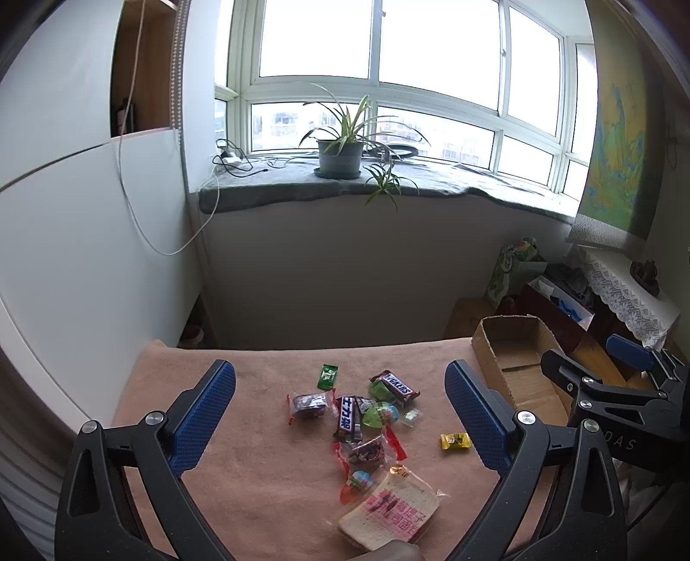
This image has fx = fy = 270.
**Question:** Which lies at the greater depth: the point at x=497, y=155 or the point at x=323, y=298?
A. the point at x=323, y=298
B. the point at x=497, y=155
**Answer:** B

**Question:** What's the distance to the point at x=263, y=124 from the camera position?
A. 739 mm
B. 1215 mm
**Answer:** B

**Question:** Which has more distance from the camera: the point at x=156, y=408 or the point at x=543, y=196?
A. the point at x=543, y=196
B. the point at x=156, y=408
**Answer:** A

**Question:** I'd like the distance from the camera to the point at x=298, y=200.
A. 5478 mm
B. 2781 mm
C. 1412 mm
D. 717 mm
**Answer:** D

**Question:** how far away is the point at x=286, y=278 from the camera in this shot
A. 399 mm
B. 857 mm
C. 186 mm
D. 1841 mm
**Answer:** B

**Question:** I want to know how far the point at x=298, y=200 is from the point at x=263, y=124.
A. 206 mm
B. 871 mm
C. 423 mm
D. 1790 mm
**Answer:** B

